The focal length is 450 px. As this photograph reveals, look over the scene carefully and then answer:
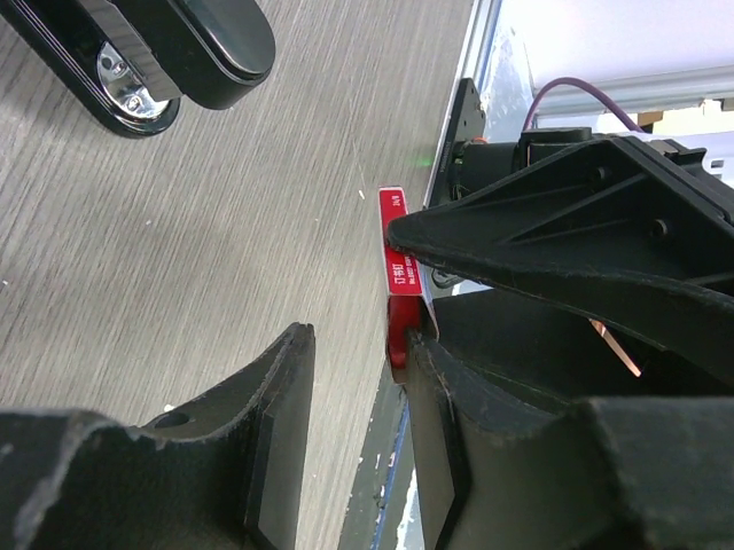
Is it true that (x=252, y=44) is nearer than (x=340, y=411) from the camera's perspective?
Yes

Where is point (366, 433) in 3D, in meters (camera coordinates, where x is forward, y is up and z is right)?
(0.353, -0.123, -0.001)

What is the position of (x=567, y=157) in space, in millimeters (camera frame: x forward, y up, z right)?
(149, 40, 66)

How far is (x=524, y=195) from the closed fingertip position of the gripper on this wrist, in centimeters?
7.3

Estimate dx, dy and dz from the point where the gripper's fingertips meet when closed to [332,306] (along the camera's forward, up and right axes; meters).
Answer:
(0.148, -0.001, -0.020)

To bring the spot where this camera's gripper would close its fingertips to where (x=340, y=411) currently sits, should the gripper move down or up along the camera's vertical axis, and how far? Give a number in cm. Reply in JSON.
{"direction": "down", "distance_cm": 7.7}

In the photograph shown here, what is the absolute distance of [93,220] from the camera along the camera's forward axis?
163mm

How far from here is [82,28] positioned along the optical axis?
0.478ft

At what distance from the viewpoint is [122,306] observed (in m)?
0.175

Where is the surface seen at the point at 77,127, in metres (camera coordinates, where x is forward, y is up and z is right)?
(0.155, 0.052, -0.101)

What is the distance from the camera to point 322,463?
30.5 centimetres

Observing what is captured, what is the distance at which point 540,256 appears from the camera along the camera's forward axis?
130mm

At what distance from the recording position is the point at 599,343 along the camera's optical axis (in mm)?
162

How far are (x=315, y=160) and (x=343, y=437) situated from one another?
0.194 meters

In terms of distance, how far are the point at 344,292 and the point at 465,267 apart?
0.592ft

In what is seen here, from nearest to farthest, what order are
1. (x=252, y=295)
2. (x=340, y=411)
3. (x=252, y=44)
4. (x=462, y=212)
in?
(x=252, y=44) → (x=462, y=212) → (x=252, y=295) → (x=340, y=411)

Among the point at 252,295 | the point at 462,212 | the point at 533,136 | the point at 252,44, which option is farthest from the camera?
the point at 533,136

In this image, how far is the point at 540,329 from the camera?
0.551 feet

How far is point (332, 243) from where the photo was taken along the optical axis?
291 millimetres

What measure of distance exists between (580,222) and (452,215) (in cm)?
3.9

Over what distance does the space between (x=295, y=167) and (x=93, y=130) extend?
0.111m

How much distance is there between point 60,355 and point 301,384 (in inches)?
3.98

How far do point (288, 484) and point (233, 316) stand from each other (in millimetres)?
140

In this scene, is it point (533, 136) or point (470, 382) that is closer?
point (470, 382)

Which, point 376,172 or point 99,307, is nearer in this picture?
point 99,307

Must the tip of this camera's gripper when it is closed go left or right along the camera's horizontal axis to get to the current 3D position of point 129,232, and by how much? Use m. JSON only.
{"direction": "left", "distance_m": 0.090}

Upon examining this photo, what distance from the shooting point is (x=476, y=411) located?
0.075 m
